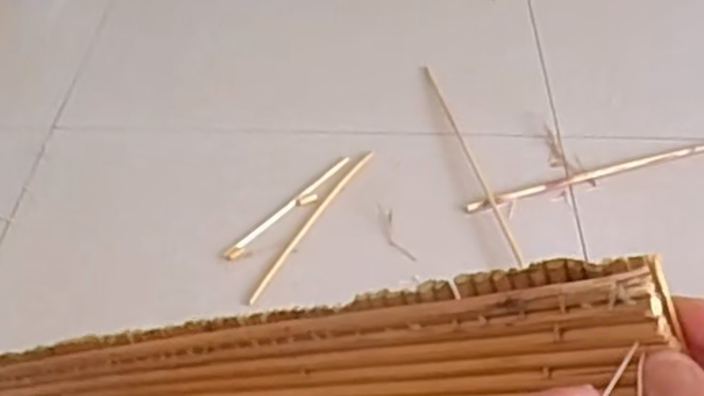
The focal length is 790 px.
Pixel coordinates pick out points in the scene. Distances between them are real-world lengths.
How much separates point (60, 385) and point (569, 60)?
1.11m

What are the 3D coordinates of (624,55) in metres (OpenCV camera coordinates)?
(0.465, -0.244, 1.347)

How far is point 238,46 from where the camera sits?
54.19 inches

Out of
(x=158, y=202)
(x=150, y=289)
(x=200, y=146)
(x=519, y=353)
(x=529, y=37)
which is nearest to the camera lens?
(x=519, y=353)

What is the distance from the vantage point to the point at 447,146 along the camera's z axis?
46.51 inches

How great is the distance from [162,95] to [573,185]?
663 millimetres

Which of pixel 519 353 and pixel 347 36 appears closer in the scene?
pixel 519 353

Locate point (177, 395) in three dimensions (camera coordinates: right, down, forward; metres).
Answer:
(-0.080, 0.091, 0.363)

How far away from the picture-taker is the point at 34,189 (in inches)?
43.50

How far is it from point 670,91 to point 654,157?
181 mm

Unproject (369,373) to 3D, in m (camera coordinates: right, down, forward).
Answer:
(0.006, 0.064, 0.288)

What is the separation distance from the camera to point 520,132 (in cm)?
120.8

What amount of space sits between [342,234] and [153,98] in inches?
16.96

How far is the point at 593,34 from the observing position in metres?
1.39

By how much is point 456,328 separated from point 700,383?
0.243ft

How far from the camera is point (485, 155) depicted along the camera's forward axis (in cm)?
116.8

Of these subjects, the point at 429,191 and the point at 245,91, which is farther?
the point at 245,91

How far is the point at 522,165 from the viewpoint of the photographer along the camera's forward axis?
1159 mm

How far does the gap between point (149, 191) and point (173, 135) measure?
0.16 metres

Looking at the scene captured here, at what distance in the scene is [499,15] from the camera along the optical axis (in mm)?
1426

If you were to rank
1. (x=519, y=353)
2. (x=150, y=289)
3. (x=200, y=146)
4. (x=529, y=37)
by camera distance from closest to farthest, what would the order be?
(x=519, y=353)
(x=150, y=289)
(x=200, y=146)
(x=529, y=37)

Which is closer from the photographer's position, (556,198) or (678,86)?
(556,198)

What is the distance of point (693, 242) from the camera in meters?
1.08
